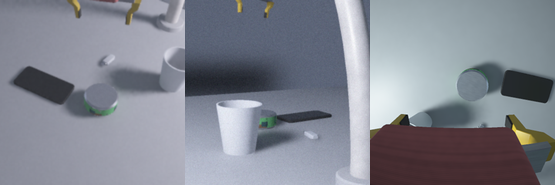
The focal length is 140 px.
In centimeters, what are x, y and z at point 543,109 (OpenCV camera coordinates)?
(25.0, 5.3, 36.9)

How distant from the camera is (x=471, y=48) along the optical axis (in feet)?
1.152

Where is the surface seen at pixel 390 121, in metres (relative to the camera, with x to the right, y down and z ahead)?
(-0.280, 0.114, 0.479)

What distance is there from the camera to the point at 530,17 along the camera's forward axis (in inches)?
11.66

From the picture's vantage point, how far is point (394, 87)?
42.7cm

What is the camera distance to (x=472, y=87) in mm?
347

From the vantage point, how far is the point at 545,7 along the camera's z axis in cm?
27.8

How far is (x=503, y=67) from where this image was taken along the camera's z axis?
1.157ft

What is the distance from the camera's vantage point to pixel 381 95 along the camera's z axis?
45.0 cm

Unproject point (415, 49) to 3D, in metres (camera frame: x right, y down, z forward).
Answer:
(-0.142, -0.127, 0.376)

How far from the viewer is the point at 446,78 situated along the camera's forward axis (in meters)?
0.388

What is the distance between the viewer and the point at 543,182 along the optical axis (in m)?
0.475
